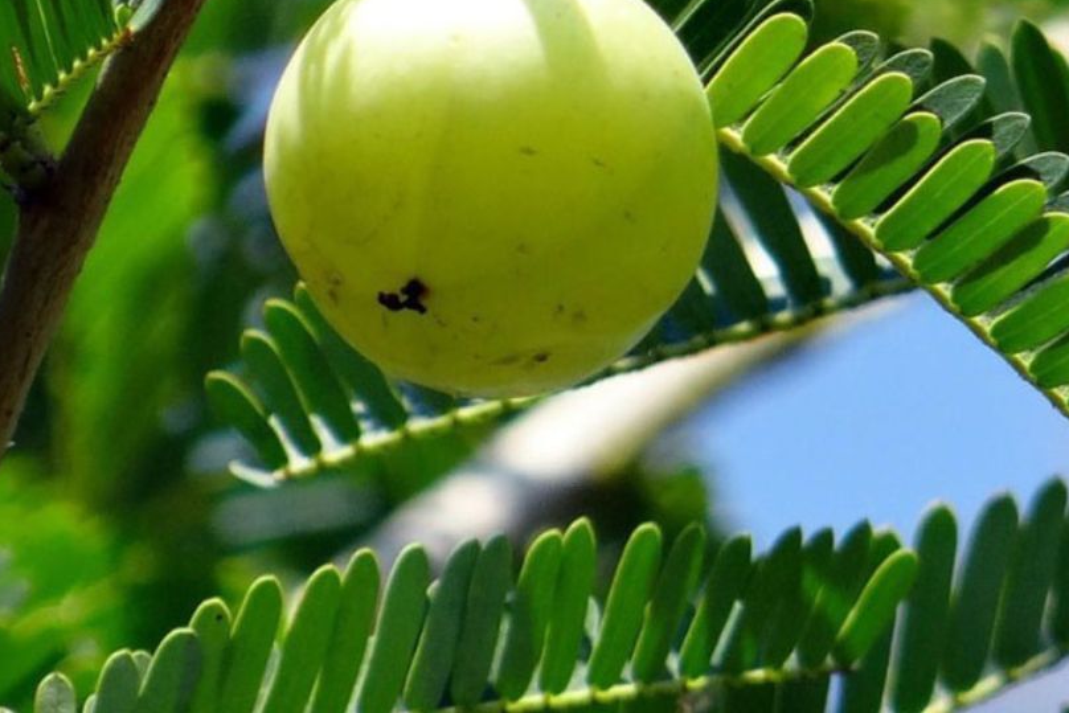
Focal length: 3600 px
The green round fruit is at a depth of 22.4 centimetres.
